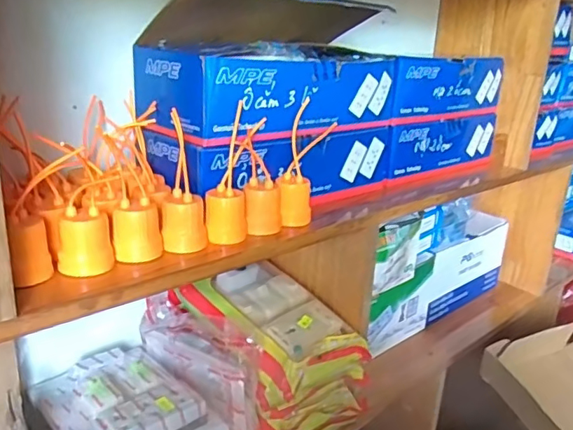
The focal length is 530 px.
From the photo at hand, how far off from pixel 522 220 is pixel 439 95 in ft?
1.531

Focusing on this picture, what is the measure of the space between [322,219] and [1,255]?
1.204 feet

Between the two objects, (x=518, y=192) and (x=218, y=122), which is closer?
(x=218, y=122)

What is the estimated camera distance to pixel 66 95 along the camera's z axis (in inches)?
21.62

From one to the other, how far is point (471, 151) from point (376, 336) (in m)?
0.339

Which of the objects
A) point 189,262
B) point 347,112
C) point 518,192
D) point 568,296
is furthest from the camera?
point 568,296

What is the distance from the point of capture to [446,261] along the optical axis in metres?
0.950

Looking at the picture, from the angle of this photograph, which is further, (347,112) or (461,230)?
(461,230)

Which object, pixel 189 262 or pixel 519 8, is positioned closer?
pixel 189 262

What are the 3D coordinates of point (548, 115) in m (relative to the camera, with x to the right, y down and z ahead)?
(0.503, -0.190, 1.017)

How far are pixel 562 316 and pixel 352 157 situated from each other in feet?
3.068

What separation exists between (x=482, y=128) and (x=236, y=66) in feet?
1.731

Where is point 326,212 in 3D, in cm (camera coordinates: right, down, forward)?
(4.8, -0.3, 63.2)

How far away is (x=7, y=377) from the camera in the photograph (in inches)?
21.31

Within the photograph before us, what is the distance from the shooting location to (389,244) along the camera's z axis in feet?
2.329

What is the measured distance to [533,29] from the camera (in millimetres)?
842

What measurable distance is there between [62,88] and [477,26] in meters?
0.688

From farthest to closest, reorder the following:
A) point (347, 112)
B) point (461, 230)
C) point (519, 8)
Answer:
point (461, 230)
point (519, 8)
point (347, 112)

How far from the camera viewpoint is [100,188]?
484mm

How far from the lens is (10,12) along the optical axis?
1.615 ft

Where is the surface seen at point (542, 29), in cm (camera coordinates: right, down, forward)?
(40.3, -29.2, 83.2)

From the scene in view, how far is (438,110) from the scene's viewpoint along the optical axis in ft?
2.510

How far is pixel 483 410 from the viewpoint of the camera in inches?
42.50
